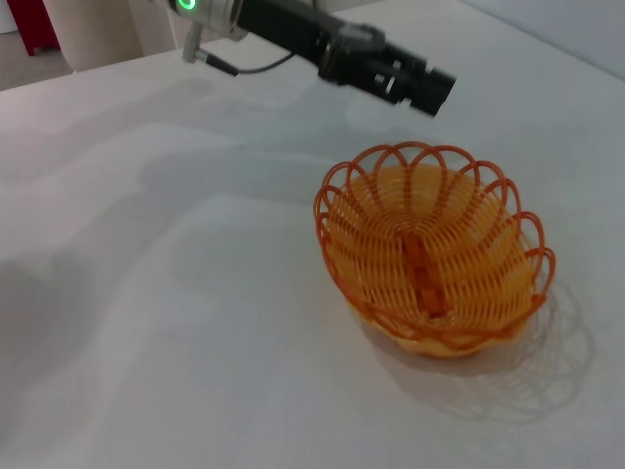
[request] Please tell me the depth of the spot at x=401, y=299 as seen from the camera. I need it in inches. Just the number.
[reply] 14.0
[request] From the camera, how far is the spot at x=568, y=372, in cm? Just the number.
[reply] 31.1
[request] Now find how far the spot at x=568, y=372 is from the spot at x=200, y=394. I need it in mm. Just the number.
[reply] 192
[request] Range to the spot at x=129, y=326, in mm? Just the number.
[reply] 376
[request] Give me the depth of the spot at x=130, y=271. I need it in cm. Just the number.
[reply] 41.8
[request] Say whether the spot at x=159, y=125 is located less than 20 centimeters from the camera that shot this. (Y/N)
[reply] N.
